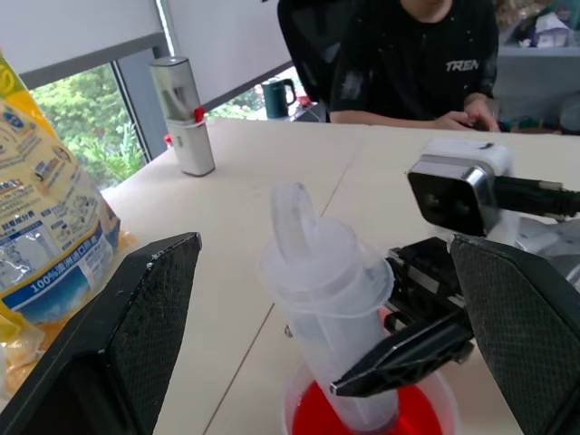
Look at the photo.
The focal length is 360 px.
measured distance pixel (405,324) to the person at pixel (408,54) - 85.8 cm
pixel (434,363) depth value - 15.9 cm
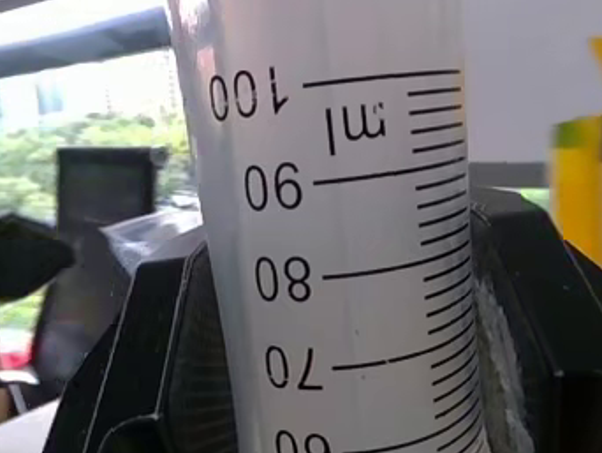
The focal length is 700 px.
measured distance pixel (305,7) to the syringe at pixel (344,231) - 2.3 cm
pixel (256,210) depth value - 7.5 cm
